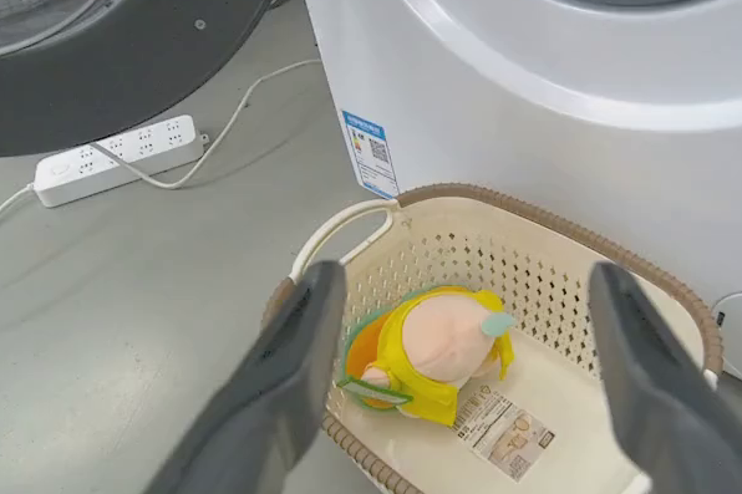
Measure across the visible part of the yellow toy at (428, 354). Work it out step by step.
True size ≈ 10.4 cm
Edges: (413, 416), (446, 286)
Size in pixels = sqrt((446 - 413)^2 + (416 - 286)^2) = 134 px
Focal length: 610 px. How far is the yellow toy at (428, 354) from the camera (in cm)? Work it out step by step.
Depth = focal length * true size / size in pixels = 610 * 10.4 / 134 = 47.3 cm
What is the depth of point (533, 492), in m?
0.489
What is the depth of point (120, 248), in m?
0.800
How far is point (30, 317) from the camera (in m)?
0.726
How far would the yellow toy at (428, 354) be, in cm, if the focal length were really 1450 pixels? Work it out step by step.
Depth = focal length * true size / size in pixels = 1450 * 10.4 / 134 = 112.5 cm
